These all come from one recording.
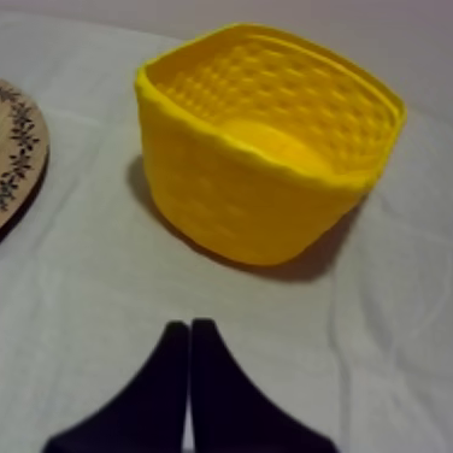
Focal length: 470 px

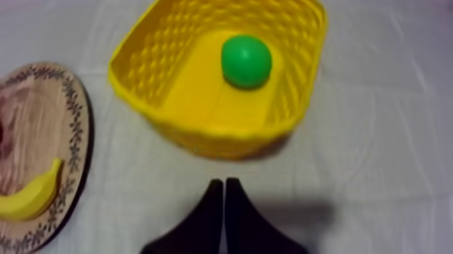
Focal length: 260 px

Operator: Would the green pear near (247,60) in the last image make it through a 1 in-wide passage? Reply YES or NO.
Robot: NO.
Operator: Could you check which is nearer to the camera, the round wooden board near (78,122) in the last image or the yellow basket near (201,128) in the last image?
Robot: yellow basket
